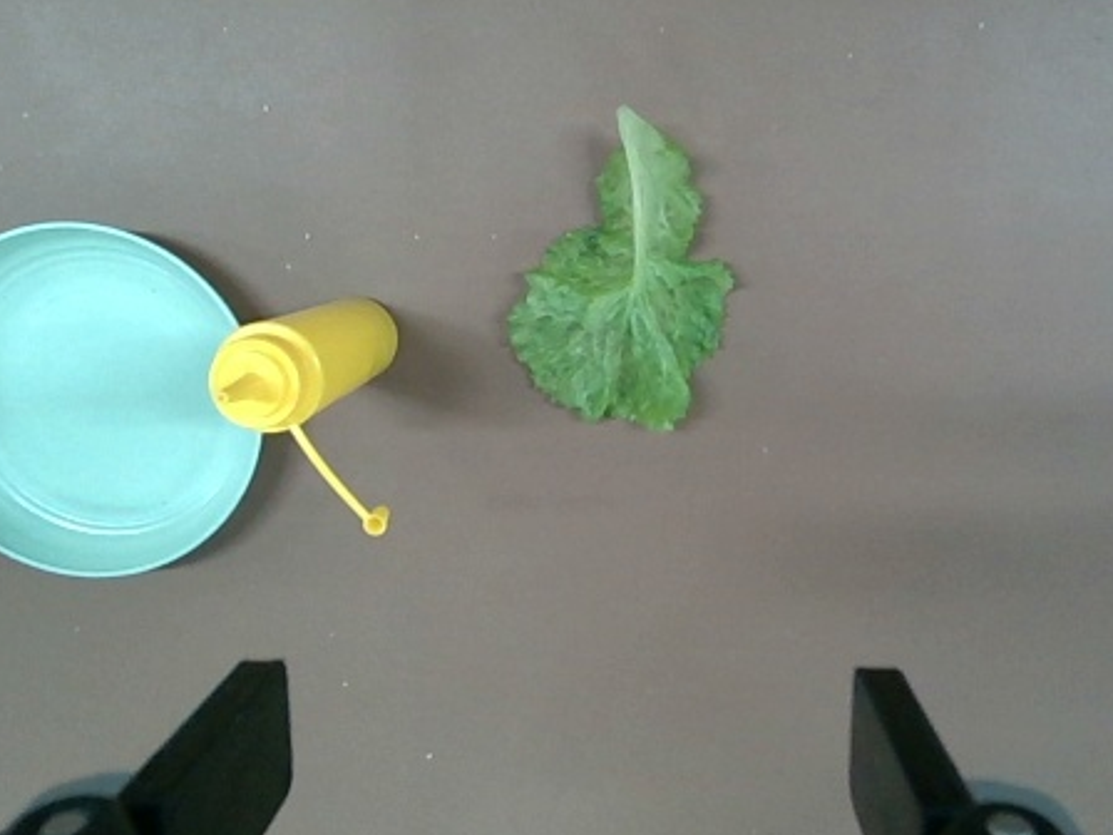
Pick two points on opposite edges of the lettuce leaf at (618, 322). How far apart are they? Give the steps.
Physical size ≈ 14.3 cm
Edges: (569, 411), (695, 186)
Size in the image = √((695 − 569)² + (411 − 186)²) = 258 px
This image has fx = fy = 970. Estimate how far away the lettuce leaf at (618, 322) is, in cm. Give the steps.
Depth = focal length × physical size ÷ size in the image = 970 × 14.3 ÷ 258 = 53.8 cm
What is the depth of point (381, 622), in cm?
56.7
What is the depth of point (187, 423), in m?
0.54
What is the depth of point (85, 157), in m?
0.53
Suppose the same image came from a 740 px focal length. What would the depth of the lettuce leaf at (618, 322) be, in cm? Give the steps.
Depth = focal length × physical size ÷ size in the image = 740 × 14.3 ÷ 258 = 41.0 cm
